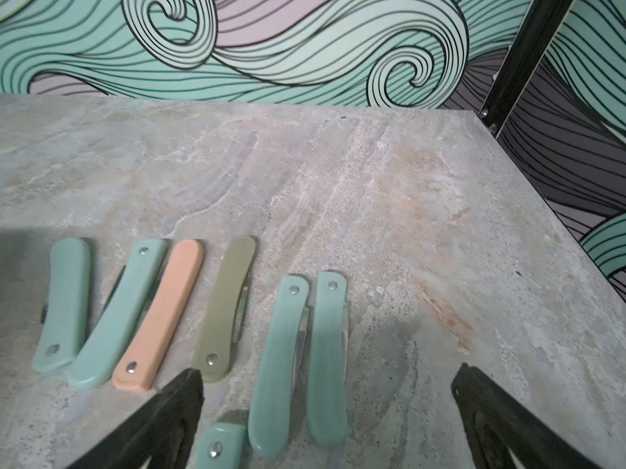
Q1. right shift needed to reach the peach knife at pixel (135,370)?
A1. no

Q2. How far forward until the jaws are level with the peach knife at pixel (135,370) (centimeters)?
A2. 3.6

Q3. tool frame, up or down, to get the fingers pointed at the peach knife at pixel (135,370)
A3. down

